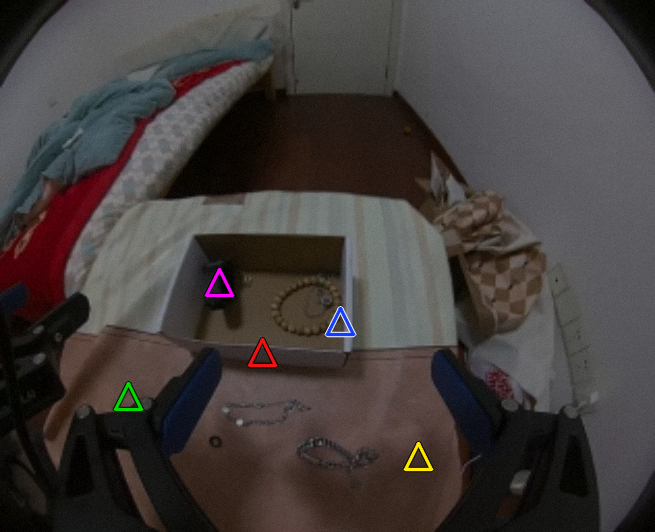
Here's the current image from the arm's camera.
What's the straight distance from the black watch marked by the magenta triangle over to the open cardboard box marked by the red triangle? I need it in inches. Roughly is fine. about 4 inches
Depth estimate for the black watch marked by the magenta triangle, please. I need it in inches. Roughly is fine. about 10 inches
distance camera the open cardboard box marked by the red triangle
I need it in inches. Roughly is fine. about 8 inches
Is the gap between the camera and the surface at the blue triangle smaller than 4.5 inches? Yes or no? no
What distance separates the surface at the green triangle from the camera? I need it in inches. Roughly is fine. about 9 inches
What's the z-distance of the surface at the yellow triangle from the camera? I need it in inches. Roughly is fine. about 8 inches
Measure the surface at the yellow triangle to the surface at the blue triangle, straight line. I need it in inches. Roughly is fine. about 7 inches
